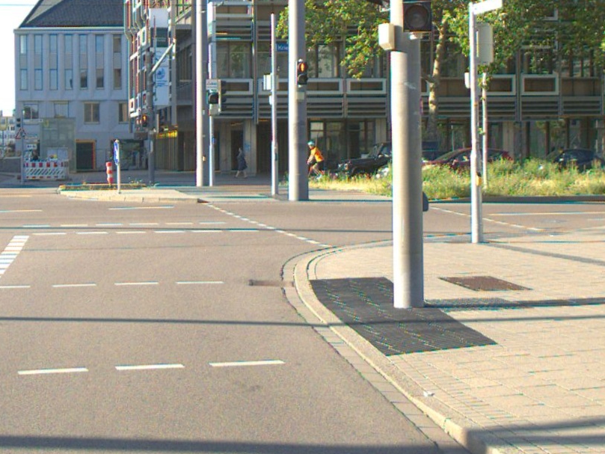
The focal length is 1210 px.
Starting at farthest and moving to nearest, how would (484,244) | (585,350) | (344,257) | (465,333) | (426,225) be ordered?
(426,225) → (484,244) → (344,257) → (465,333) → (585,350)

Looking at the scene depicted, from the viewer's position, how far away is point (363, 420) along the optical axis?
701 centimetres

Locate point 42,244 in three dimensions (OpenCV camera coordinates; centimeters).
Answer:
(-393, 27, 1805)

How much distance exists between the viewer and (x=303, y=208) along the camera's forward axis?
2674 centimetres

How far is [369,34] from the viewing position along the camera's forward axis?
67194mm

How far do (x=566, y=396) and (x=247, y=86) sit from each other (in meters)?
59.9

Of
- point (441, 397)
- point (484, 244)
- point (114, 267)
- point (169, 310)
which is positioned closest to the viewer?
point (441, 397)

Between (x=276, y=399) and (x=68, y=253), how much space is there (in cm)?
986

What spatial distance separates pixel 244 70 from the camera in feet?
220

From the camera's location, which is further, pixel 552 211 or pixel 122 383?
pixel 552 211

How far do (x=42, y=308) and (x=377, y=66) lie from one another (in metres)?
59.0

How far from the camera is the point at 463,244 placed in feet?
60.9

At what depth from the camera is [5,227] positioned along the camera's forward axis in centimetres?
2157

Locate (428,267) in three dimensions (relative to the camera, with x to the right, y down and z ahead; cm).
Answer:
(150, 45, 1492)

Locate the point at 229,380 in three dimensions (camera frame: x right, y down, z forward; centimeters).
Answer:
(-48, 95, 793)

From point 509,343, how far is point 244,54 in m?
58.5

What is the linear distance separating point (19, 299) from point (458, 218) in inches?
575

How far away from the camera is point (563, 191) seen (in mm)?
30839

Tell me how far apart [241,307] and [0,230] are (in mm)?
10306

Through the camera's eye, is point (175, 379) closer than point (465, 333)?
Yes

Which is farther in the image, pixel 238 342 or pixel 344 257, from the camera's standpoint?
pixel 344 257

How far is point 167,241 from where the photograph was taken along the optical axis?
18947mm

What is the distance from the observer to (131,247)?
18029 mm
